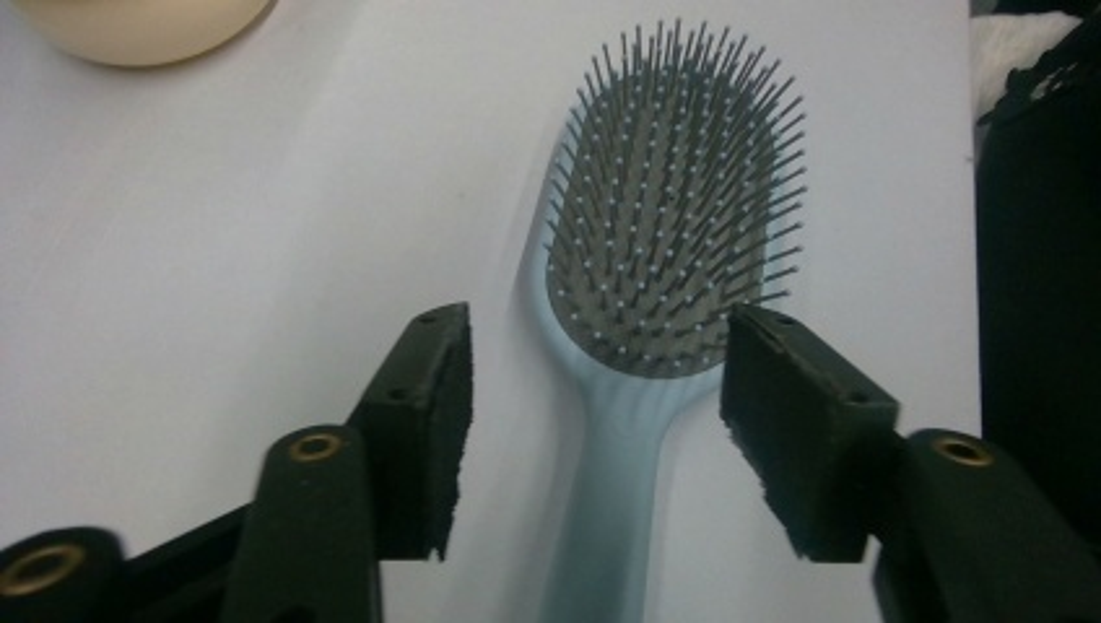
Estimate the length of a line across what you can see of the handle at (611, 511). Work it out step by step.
Actual span ≈ 2.3 cm
Endpoints: (568, 505), (650, 517)
Span in pixels = √((650 − 568)² + (517 − 505)²) = 83 px
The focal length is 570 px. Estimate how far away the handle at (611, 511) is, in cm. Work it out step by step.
Distance = focal length × actual span ÷ span in pixels = 570 × 2.3 ÷ 83 = 15.8 cm
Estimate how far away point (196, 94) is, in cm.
21.3
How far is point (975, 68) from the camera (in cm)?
21.4
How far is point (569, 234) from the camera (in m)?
0.172
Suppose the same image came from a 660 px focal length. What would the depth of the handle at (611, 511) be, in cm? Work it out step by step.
Distance = focal length × actual span ÷ span in pixels = 660 × 2.3 ÷ 83 = 18.3 cm
